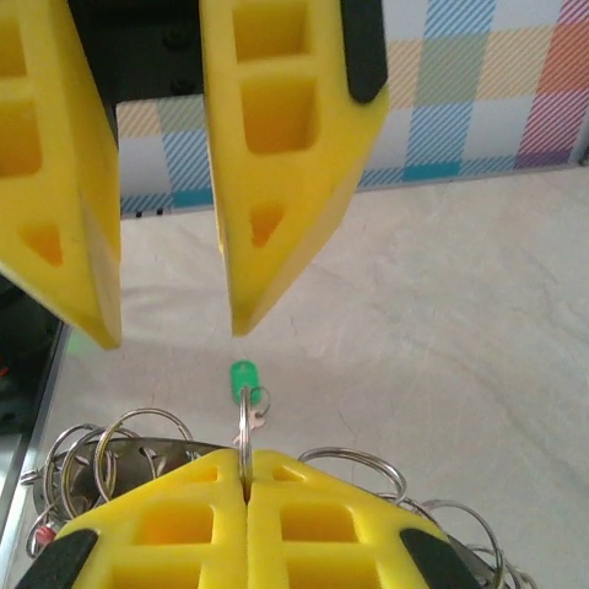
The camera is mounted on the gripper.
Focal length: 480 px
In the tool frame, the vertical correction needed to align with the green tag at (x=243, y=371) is 161 mm down.
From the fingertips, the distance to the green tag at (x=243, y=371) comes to 311 mm.
